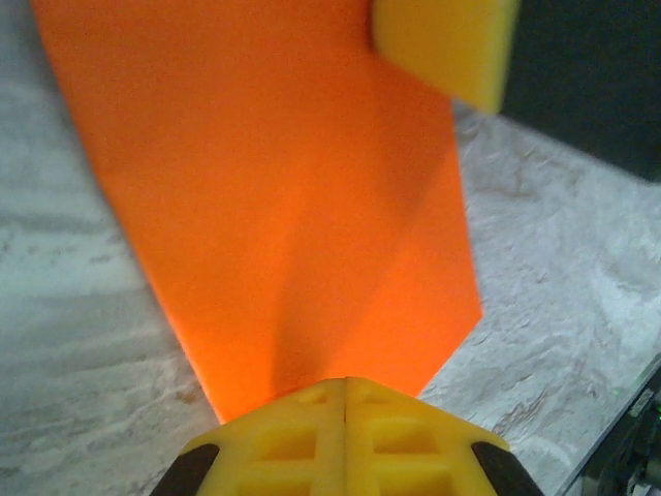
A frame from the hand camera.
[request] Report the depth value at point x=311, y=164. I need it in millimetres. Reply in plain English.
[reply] 94 mm from the camera.
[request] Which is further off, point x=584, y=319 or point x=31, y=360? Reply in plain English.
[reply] That would be point x=584, y=319.
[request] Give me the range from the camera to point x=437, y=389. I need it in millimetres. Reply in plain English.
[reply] Looks like 145 mm.
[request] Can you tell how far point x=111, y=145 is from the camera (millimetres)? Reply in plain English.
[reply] About 69 mm from the camera.
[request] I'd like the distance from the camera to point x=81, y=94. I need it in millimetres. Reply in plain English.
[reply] Close to 65 mm.
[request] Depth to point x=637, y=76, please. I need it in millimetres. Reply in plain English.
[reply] It's 69 mm away.
